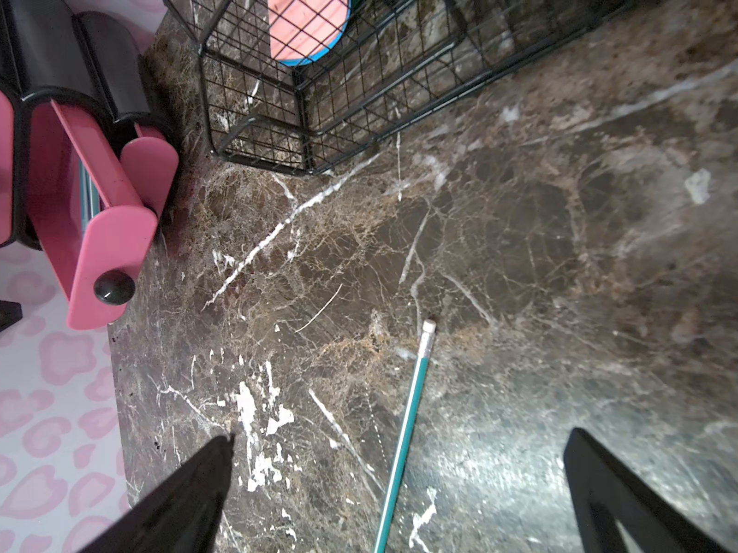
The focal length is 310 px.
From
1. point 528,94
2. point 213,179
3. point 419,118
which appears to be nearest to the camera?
point 528,94

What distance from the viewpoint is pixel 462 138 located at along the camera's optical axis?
0.532ft

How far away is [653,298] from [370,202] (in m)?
0.149

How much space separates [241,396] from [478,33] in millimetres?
335

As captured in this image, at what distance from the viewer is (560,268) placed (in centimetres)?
13.7

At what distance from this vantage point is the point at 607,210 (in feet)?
0.412

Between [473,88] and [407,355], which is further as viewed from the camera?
[407,355]

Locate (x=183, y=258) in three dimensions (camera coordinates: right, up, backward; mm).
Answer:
(-225, 21, -386)

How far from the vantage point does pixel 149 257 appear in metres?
0.456

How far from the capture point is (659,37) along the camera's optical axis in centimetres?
11.3

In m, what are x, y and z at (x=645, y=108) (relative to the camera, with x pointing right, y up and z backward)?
(0.108, 0.061, -0.116)

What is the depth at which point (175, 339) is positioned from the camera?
415 millimetres

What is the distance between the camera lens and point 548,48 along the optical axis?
135 millimetres

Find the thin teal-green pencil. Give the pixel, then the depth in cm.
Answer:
(420, 365), 17.9 cm

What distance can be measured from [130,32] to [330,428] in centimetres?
54.0

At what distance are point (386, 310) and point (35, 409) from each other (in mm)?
722

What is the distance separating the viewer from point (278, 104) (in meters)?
0.255

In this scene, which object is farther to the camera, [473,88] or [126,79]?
[126,79]
